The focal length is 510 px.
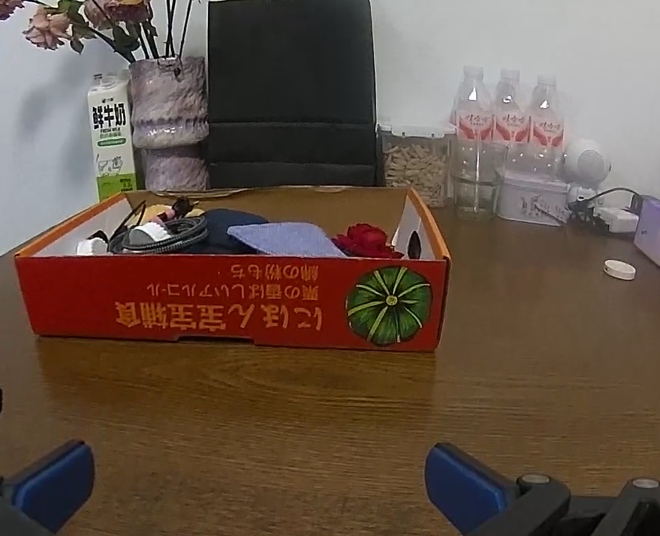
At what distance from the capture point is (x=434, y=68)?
79.3 cm

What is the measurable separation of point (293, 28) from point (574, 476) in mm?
682

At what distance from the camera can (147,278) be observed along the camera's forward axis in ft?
1.139

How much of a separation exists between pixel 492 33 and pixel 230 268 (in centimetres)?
66.6

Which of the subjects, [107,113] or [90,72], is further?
[90,72]

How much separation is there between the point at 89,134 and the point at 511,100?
2.565 ft

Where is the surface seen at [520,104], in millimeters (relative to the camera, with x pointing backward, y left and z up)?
(-779, -320, 275)

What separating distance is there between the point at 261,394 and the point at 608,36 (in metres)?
0.827

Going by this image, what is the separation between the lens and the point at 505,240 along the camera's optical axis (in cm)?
62.5

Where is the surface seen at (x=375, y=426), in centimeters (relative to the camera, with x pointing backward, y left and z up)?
(-28.6, -2.8, -9.1)

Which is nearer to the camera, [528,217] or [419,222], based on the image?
[419,222]

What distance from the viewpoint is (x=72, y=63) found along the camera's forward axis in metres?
0.863

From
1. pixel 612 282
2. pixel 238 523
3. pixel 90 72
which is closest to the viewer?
pixel 238 523

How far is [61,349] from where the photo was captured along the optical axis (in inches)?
14.11

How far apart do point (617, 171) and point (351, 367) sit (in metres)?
0.721

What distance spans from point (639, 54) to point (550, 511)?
3.039 feet

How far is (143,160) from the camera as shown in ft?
2.770

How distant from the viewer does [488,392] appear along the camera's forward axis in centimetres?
31.9

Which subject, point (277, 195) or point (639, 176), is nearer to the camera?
point (277, 195)

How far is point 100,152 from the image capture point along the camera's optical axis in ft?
2.651

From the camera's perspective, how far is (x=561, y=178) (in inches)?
30.54

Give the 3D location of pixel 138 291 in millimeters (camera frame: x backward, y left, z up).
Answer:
(-352, 138, -16)

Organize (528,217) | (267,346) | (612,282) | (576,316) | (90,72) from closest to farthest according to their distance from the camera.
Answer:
(267,346) < (576,316) < (612,282) < (528,217) < (90,72)
